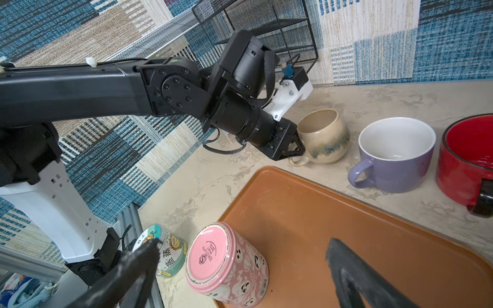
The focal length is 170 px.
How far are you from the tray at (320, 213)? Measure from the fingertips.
Around 272 millimeters.

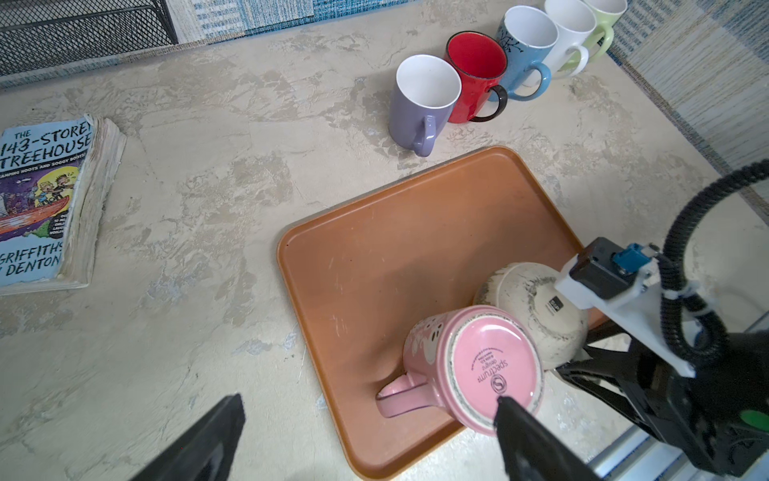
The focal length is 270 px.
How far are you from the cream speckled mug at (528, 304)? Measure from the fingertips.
Around 224 millimeters.

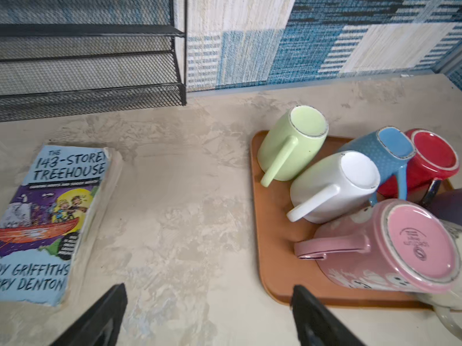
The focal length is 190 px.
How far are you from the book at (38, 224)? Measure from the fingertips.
Around 277 millimeters.

